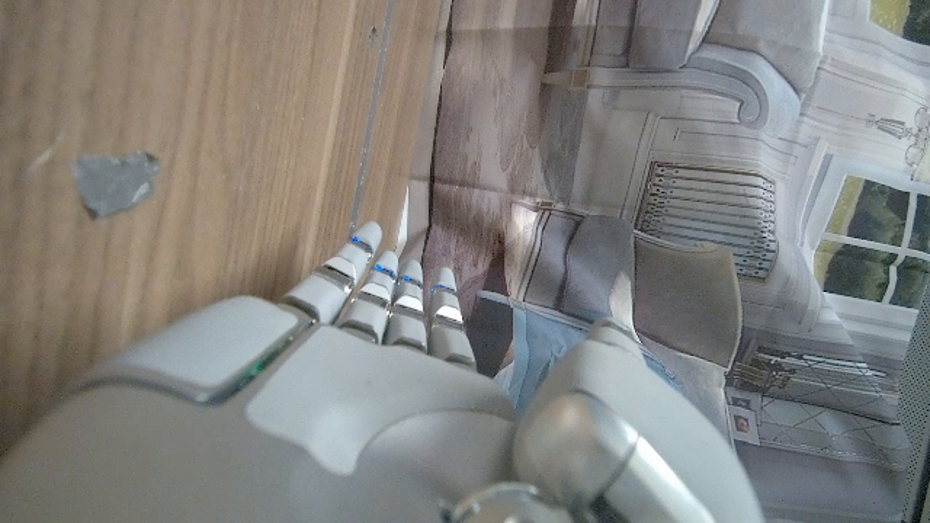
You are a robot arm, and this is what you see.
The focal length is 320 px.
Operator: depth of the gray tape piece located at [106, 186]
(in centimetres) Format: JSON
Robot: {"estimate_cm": 8.9}
